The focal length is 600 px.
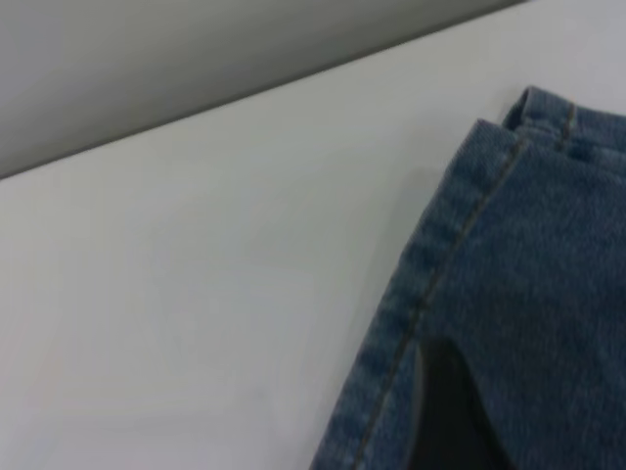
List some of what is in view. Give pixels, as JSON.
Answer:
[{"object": "denim", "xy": [528, 294]}]

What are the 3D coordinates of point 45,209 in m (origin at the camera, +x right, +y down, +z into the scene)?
(-0.106, -0.013, 0.235)

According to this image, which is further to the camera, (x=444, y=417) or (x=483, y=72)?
(x=483, y=72)

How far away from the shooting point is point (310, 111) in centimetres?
21.2

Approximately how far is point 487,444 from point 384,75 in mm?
146

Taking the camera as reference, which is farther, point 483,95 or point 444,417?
point 483,95

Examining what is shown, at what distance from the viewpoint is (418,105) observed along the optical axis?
0.198 meters

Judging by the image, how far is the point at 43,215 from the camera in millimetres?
234

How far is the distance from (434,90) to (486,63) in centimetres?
1.8

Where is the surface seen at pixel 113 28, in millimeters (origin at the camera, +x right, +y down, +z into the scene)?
(-80, -83, 237)

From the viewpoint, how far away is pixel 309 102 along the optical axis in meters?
0.213

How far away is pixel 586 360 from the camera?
0.506 feet

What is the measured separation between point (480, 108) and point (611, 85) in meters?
0.037

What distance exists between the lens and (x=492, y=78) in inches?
7.67

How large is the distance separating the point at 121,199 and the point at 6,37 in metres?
0.080

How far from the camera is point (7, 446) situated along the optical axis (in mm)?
202

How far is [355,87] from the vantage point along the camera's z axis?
0.208 m
